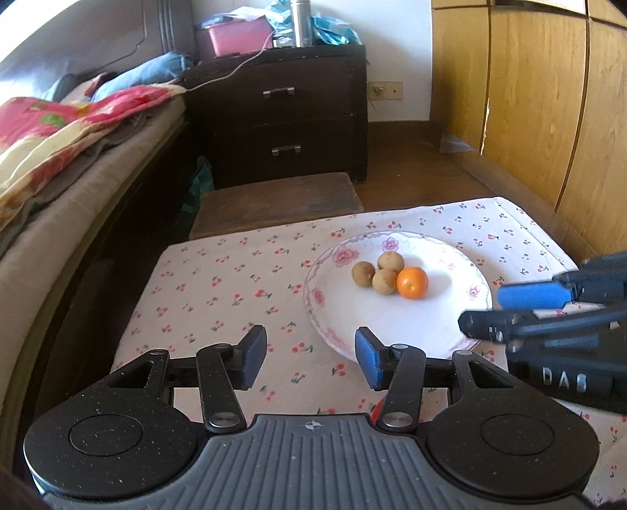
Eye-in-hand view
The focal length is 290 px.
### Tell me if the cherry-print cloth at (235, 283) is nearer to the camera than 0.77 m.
Yes.

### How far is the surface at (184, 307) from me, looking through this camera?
0.314 m.

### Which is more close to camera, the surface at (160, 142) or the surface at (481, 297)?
The surface at (481, 297).

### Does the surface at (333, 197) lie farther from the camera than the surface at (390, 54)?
No.

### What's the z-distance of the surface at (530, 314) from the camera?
0.114 m.

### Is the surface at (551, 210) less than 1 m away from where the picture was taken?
Yes.

